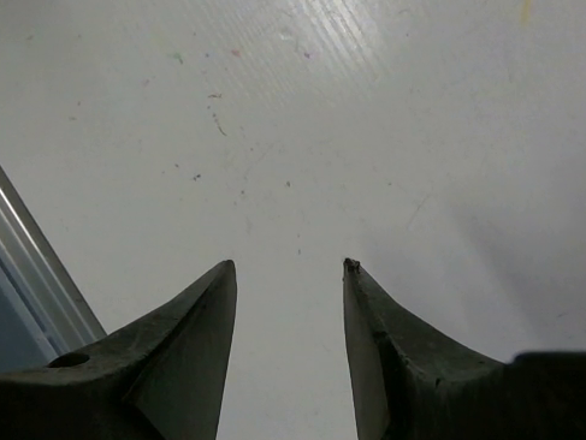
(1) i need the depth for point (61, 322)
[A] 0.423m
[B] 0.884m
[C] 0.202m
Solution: A
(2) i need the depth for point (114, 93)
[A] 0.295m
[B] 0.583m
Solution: A
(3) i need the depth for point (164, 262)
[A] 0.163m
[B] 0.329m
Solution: B
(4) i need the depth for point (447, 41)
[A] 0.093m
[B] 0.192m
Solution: B
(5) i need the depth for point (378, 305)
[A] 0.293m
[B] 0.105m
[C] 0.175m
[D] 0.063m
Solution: B
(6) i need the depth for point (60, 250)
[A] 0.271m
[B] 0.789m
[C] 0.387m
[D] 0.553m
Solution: C
